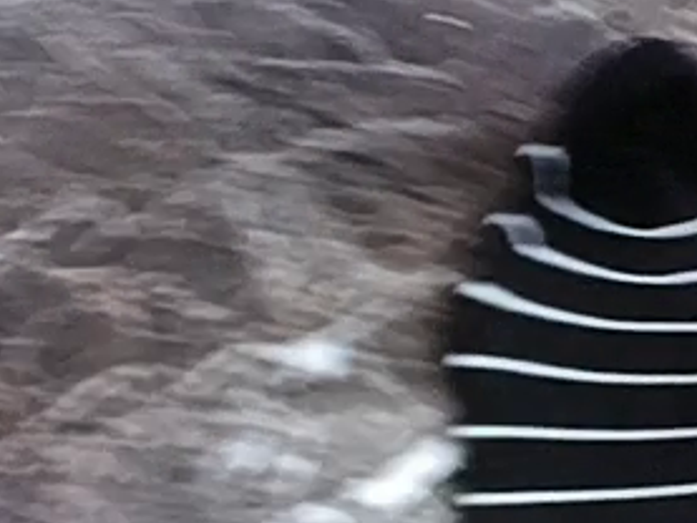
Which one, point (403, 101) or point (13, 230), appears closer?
point (13, 230)

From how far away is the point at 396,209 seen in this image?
0.487 feet

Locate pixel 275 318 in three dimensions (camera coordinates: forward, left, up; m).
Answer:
(0.137, 0.012, -0.009)

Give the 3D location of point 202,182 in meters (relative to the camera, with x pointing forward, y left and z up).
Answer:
(0.136, 0.023, 0.013)

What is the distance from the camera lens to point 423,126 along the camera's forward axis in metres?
0.153

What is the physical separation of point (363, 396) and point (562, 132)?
6.5 cm

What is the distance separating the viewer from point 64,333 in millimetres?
124

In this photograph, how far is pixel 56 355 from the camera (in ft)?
0.403

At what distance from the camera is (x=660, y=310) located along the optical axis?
6.46 inches

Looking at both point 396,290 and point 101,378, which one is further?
point 396,290

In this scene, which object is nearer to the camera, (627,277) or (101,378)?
(101,378)

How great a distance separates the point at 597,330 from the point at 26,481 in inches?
4.10

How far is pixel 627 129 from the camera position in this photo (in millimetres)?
168

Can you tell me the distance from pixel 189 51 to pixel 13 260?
44 millimetres

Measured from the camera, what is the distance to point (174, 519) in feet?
0.412

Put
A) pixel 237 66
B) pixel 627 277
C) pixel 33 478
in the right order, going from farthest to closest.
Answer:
pixel 627 277 → pixel 237 66 → pixel 33 478

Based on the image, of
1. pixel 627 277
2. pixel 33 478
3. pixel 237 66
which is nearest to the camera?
pixel 33 478

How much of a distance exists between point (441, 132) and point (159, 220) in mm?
54

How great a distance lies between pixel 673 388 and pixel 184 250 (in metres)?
0.099

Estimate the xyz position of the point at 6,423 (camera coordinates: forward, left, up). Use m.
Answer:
(0.118, 0.050, -0.022)

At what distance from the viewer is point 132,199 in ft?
0.429

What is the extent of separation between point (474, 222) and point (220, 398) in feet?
0.183

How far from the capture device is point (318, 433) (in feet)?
0.449
